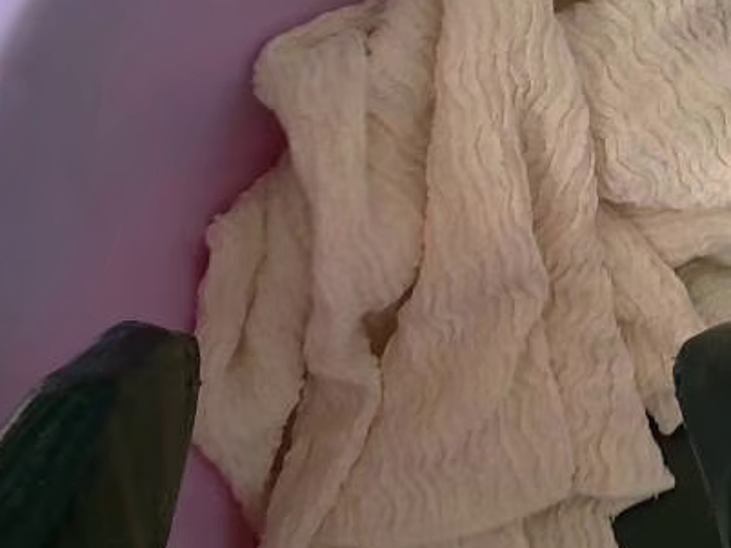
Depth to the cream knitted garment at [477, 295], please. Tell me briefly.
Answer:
Depth: 13.6cm.
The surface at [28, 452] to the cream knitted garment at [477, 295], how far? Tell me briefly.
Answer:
Roughly 8.8cm in a straight line.
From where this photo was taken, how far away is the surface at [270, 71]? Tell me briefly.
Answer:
Roughly 13.5cm.
